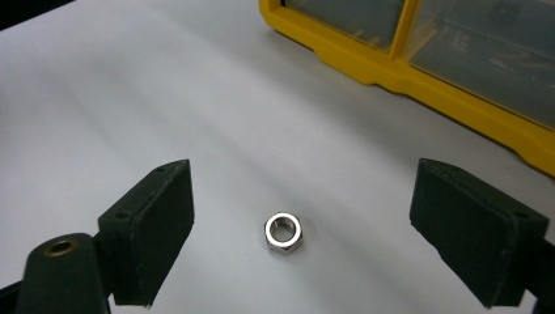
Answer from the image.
Operator: How far away does the small steel hex nut at (283, 232) sit from the point where this was shot? No need to be exact.
Robot: approximately 17 centimeters
Operator: What's the distance between the surface at (217, 165) and the small steel hex nut at (283, 232)? No need to be exact.
Robot: approximately 7 centimeters
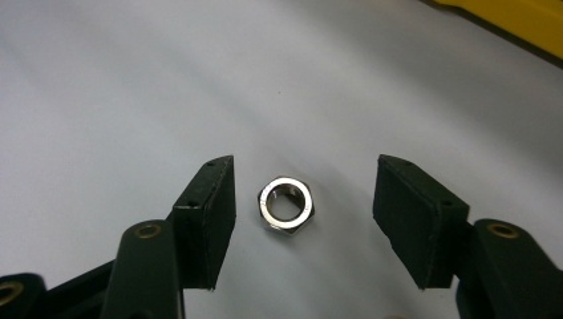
Operator: How far away does the nut at (288, 208) sit from the point where this was shot? No need to be exact.
Robot: approximately 12 centimeters
Operator: What's the distance between the nut at (288, 208) and the surface at (400, 114)? No need to be exact.
Robot: approximately 7 centimeters
